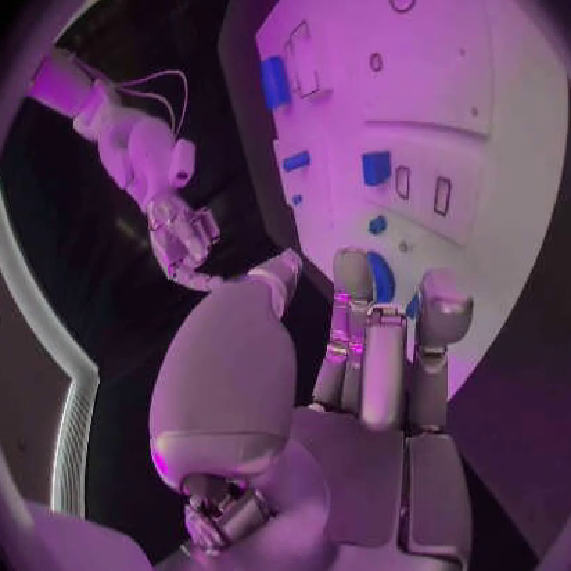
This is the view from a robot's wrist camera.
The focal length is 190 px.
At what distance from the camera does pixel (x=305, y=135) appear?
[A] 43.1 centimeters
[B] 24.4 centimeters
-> [B] 24.4 centimeters
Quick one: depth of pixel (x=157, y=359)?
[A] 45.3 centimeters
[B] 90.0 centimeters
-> [B] 90.0 centimeters
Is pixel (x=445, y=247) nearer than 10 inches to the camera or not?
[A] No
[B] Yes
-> [B] Yes
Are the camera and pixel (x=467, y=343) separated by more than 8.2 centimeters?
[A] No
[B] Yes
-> [B] Yes
